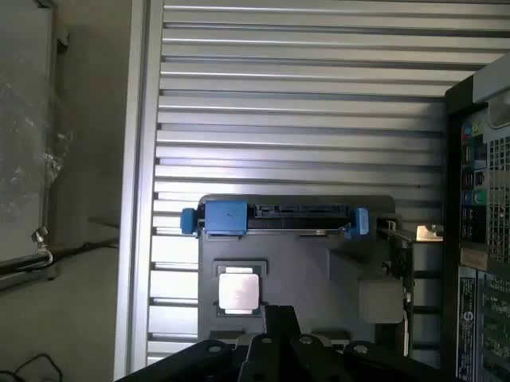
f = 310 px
Operator: What's the small square silver CPU chip at (237, 292)'s width, in millimetres? Roughly is fine.
Robot: 41
